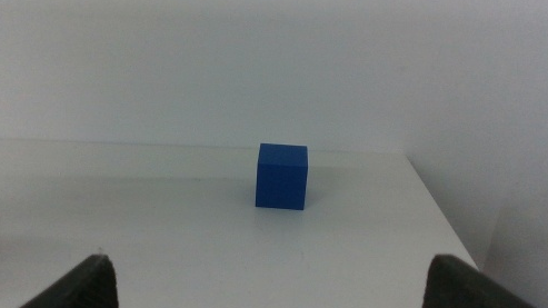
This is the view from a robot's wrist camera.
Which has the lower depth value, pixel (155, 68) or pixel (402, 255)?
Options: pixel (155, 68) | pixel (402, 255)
pixel (402, 255)
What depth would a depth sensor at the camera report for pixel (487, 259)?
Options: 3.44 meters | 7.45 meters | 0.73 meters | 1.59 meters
0.73 meters
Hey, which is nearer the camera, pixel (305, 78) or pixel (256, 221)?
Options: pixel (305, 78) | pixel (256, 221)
pixel (256, 221)
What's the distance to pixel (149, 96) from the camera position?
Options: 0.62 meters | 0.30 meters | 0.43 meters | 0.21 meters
0.62 meters
